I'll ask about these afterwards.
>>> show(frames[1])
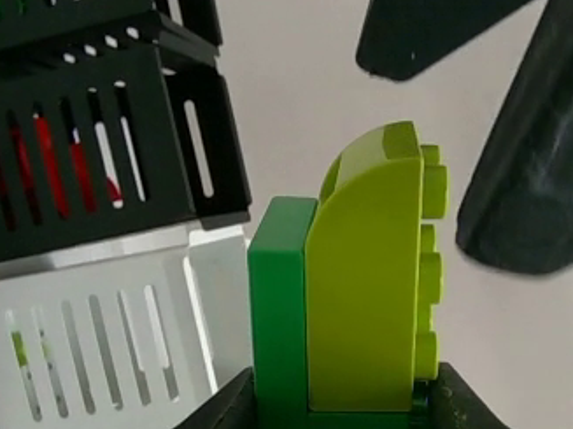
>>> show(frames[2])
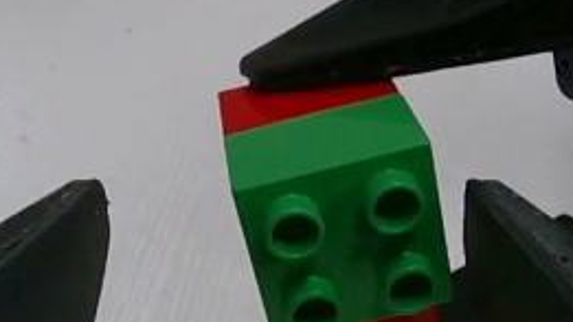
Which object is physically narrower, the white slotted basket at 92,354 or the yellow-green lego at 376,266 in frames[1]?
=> the yellow-green lego
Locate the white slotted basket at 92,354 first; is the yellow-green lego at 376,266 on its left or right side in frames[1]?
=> right
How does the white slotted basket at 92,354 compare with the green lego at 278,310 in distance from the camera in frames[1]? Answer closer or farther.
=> farther
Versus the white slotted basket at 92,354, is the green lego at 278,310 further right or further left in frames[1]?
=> right
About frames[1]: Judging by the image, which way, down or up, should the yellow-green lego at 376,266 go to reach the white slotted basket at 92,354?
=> down
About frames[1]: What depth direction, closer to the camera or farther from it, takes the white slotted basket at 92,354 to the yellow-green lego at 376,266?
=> closer
